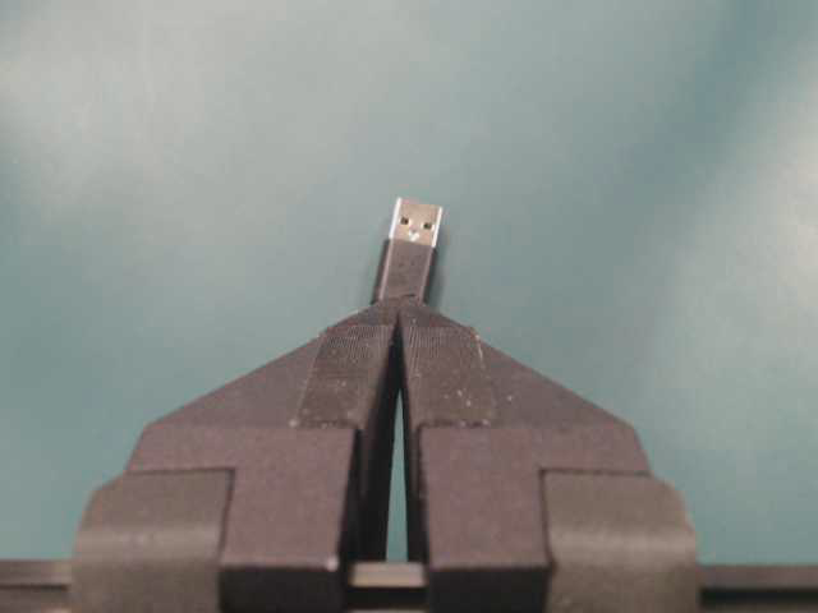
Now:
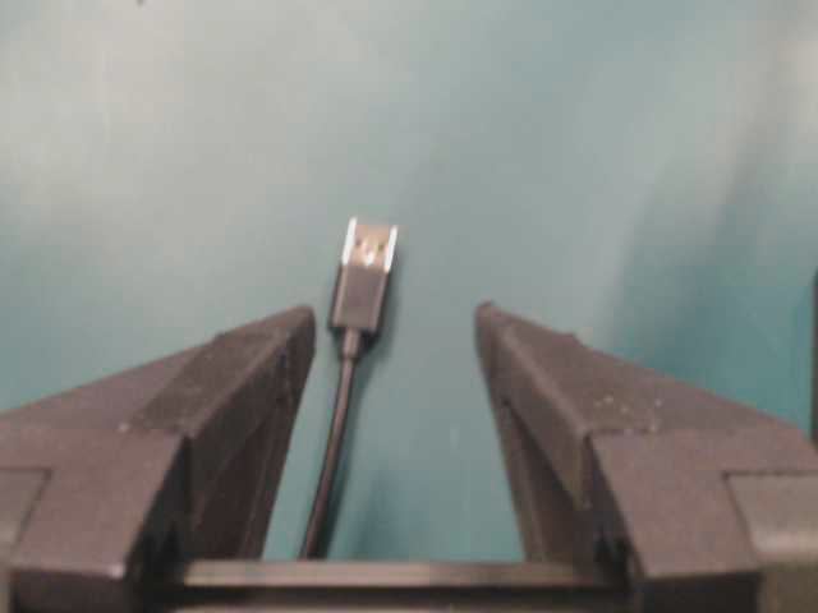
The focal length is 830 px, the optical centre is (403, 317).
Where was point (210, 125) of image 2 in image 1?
[293, 101]
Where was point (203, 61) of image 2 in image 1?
[289, 36]
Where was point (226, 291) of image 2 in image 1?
[307, 269]
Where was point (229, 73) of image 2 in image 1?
[313, 49]
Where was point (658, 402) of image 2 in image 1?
on the gripper
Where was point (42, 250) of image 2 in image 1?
[126, 220]
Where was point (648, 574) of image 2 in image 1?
on the gripper
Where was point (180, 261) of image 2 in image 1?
[262, 236]
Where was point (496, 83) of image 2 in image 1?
[578, 71]
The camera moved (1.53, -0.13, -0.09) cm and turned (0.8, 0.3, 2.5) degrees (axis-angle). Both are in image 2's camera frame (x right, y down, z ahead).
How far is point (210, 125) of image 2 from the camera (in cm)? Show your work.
Same point in image 1: (293, 101)
Lens distortion: small
Without the rotation = (293, 101) rotated by (-0.8, -0.3, -2.5) degrees = (280, 118)
Disparity in x = 280 - 210 = 70 px
Pixels from centre = 280 - 403 = -123 px
Depth = (focal length * move right - pixels from centre * move ahead) / disparity = (830 * 1.53 - (-123) * (-0.09)) / 70 = (1269.9 - 11.07) / 70 = 1258.83 / 70 = 18.0 cm
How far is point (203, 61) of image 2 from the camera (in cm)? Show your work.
Same point in image 1: (289, 36)
Lens distortion: small
Without the rotation = (289, 36) rotated by (-0.8, -0.3, -2.5) degrees = (273, 54)
Disparity in x = 273 - 203 = 70 px
Pixels from centre = 273 - 403 = -130 px
Depth = (focal length * move right - pixels from centre * move ahead) / disparity = (830 * 1.53 - (-130) * (-0.09)) / 70 = (1269.9 - 11.7) / 70 = 1258.2 / 70 = 18.0 cm
